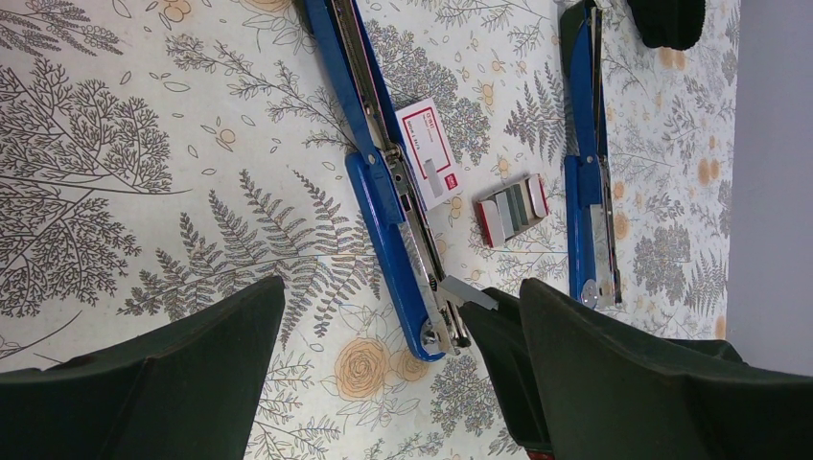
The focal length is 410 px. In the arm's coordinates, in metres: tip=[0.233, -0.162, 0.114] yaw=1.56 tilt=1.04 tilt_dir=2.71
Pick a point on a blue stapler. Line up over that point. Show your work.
Blue stapler: at (588, 198)
Going straight down, the gripper lands at: (296, 271)
Gap right in the image ≈ 0.265 m
Gap up in the image ≈ 0.060 m
Image right, in the arm's axes = (cos(yaw), sin(yaw)) = (cos(1.56), sin(1.56)) = (0.011, 1.000)
Image up, in the arm's axes = (-sin(yaw), cos(yaw)) = (-1.000, 0.011)
Move = gap right × image right + gap up × image up = 0.265 × (0.011, 1.000) + 0.060 × (-1.000, 0.011) = (-0.057, 0.266) m
New position = tip + move = (0.233, -0.162) + (-0.057, 0.266) = (0.176, 0.104) m
Length of the move = √((-0.057)² + 0.266²) = 0.272 m
Lined up to begin with (within 0.02 m)? 0.272 ≥ 0.02, so no
